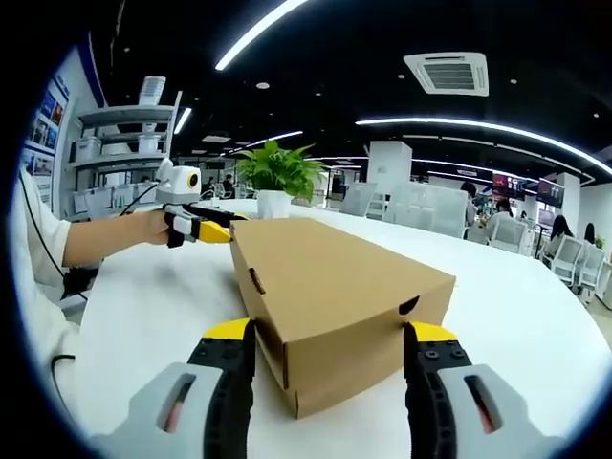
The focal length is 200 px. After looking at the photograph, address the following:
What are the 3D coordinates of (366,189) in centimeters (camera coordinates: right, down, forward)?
(43.8, -42.5, 187.3)

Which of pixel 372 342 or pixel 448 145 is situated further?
pixel 448 145

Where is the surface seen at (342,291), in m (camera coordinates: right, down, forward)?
(0.013, 0.034, 0.115)

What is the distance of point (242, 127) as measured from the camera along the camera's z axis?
174.34 inches

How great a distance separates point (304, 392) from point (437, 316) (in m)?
0.12

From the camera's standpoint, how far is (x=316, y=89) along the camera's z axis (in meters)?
2.75

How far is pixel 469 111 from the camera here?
2162 mm

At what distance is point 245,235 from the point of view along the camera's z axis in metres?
0.21

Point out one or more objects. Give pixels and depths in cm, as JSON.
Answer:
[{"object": "potted plant", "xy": [278, 177], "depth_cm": 72.0}, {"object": "box", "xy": [335, 276], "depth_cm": 13.2}]

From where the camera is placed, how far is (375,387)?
0.14 metres

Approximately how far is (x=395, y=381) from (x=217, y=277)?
307 mm

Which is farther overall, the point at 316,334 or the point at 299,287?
the point at 299,287

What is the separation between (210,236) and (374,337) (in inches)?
9.23

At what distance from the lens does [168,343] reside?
14.4 centimetres

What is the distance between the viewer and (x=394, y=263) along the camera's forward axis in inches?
6.19

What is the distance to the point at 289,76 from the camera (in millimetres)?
2382

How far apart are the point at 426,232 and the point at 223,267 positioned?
879 mm

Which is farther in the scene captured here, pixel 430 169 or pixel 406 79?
pixel 430 169
